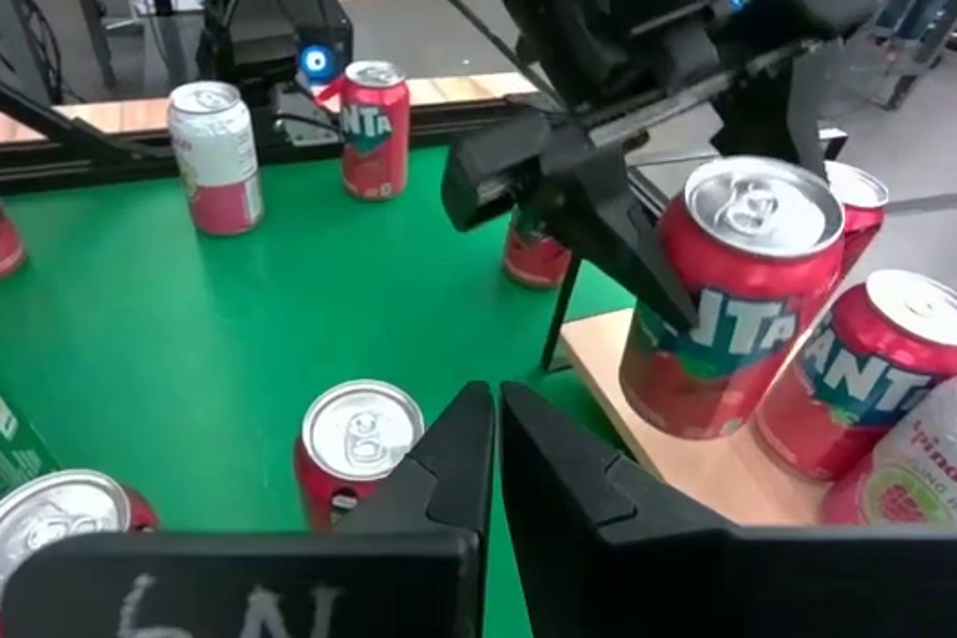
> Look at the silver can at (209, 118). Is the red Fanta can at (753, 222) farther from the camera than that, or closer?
closer
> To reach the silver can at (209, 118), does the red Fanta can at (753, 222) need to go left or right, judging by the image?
left
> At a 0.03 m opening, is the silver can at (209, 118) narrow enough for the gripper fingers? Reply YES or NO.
NO
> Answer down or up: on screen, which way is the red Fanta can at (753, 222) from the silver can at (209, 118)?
down
